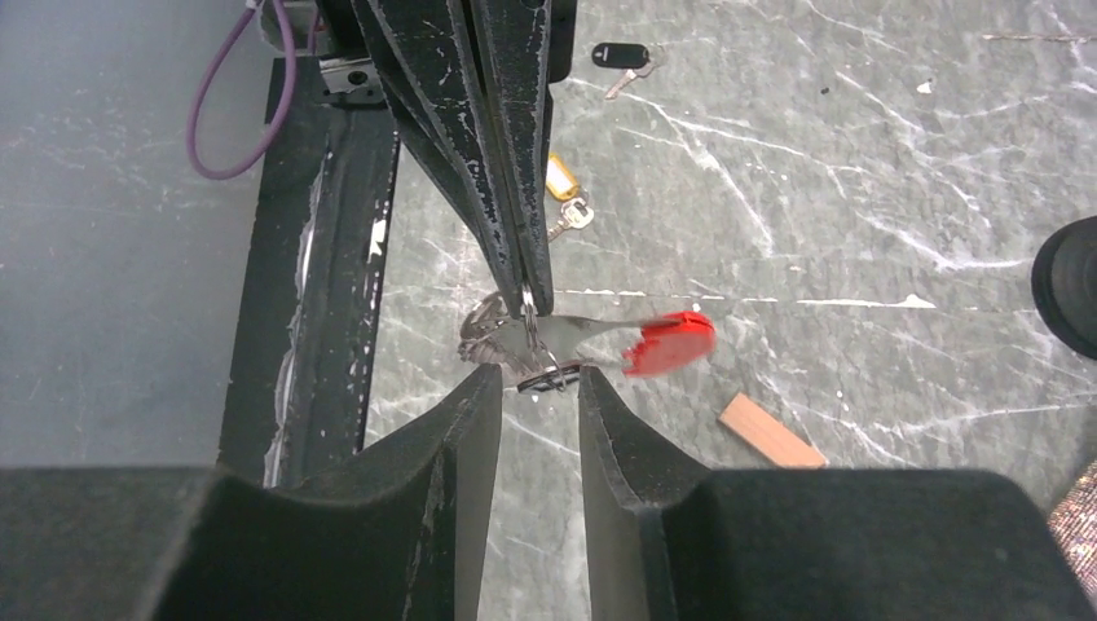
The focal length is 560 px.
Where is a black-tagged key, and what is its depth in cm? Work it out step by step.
Pixel: (611, 54)
Endpoints: (591, 56), (648, 56)
Span in pixels = 648 - 591 = 57 px
True span ≈ 4.9 cm
Depth = focal length * true span / span in pixels = 560 * 4.9 / 57 = 48.1 cm
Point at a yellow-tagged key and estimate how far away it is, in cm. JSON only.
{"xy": [562, 184], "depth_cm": 46.0}
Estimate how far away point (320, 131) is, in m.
0.493
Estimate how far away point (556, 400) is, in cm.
43.4
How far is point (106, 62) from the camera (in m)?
0.530
